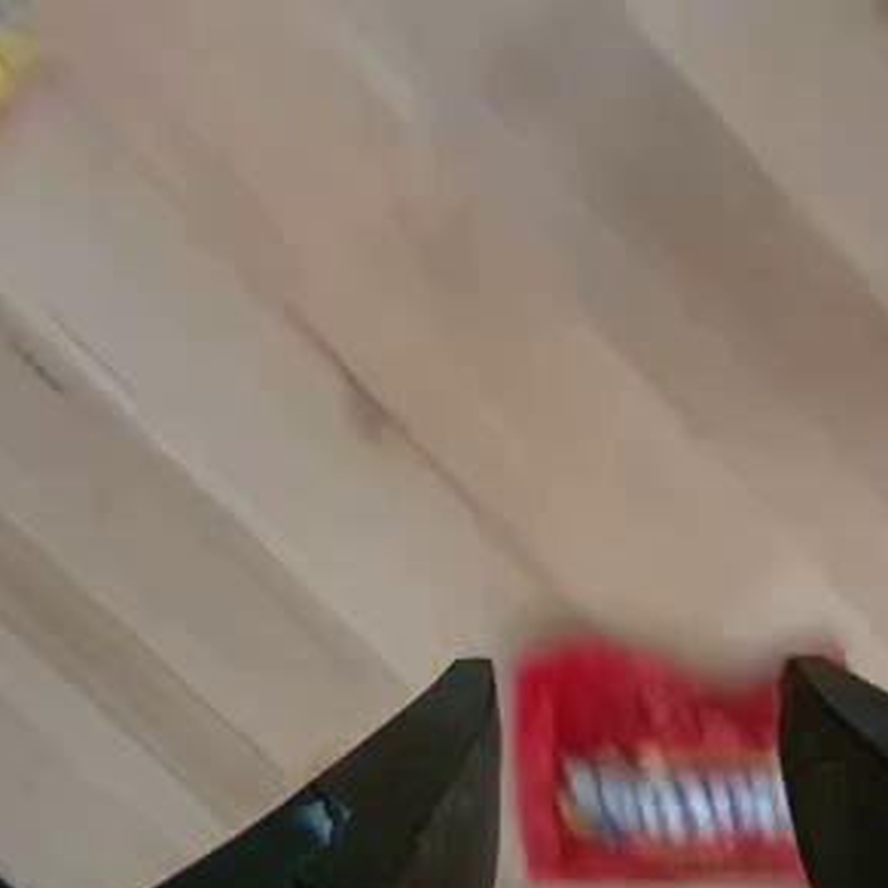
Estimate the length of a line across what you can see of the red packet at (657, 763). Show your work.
True span ≈ 5.2 cm
Opposite edges: (656, 881), (659, 661)
Apparent span = √((659 - 656)² + (881 - 661)²) = 220 px
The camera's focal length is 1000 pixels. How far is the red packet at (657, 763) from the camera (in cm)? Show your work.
Depth = focal length · true span / apparent span = 1000 · 5.2 / 220 = 23.6 cm
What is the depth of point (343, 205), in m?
0.20
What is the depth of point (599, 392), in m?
0.21
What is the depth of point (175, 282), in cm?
21.3
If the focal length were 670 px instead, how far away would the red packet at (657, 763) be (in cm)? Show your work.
Depth = focal length · true span / apparent span = 670 · 5.2 / 220 = 15.8 cm
